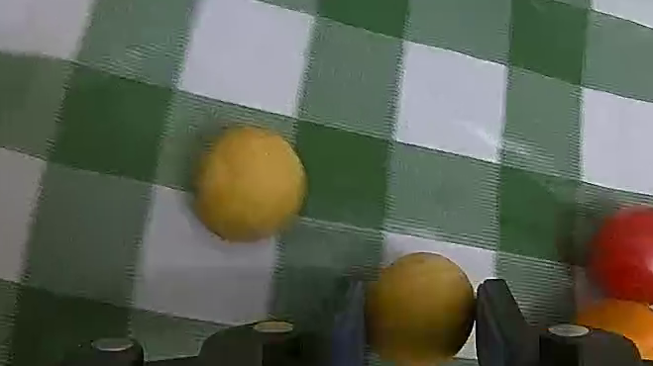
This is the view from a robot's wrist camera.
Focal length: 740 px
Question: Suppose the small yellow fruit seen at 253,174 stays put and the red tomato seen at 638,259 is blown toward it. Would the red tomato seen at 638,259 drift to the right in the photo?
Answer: no

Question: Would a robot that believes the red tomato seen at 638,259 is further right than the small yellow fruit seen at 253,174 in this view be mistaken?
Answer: no

